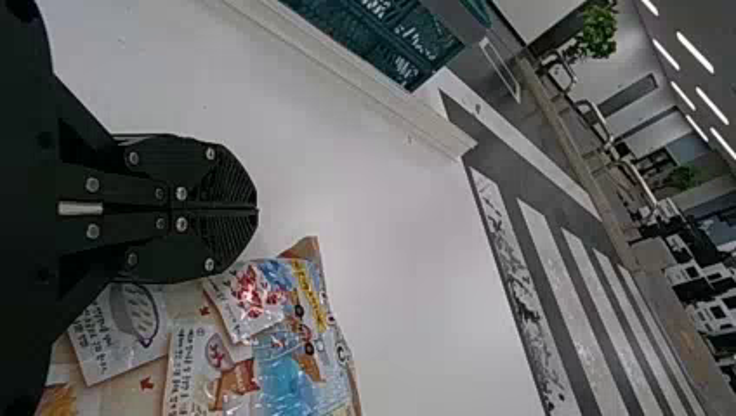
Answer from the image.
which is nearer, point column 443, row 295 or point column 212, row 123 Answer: Point column 212, row 123.
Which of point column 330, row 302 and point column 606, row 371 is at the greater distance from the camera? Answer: Point column 606, row 371.
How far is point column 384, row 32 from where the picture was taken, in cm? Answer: 44.9 centimeters.
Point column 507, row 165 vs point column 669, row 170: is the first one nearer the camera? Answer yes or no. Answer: Yes.
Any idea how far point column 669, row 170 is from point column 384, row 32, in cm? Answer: 1459.4 centimeters.
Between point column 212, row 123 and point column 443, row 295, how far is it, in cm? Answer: 27.4 centimeters.
